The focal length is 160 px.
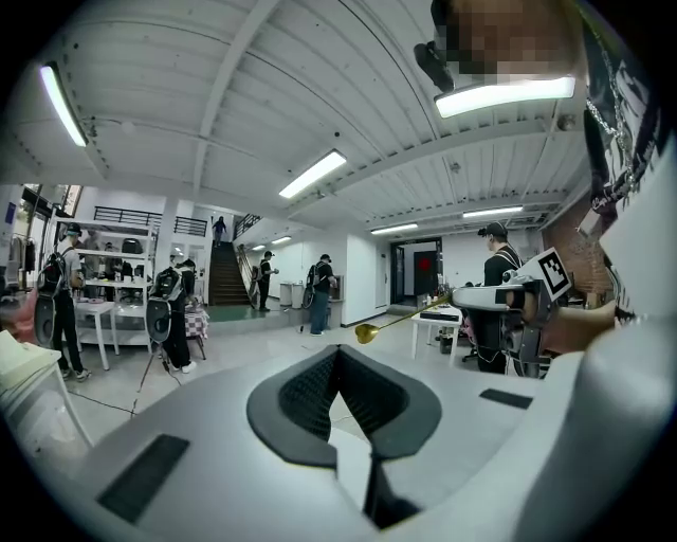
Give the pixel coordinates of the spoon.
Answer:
(367, 333)

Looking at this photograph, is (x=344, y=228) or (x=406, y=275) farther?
(x=406, y=275)

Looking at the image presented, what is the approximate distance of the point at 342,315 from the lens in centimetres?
388.6

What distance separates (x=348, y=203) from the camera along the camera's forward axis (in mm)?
3354

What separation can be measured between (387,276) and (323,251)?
2596 mm

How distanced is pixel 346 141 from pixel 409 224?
2357 millimetres

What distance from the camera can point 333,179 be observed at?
2.508 meters

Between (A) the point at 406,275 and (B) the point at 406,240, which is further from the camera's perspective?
(A) the point at 406,275

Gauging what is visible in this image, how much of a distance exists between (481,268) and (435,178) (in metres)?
3.479

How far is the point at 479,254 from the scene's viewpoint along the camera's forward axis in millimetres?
3870

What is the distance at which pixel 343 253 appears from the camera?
4014mm

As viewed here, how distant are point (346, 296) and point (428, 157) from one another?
3.239m

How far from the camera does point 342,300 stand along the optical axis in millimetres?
3886

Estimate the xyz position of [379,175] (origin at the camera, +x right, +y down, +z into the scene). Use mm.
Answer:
(600, -1339, 2034)

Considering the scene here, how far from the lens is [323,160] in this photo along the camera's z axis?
1.499m

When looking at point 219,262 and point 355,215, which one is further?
point 219,262

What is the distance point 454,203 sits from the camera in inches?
114.90

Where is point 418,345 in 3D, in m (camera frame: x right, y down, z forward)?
(1.540, 1.447, 2.659)
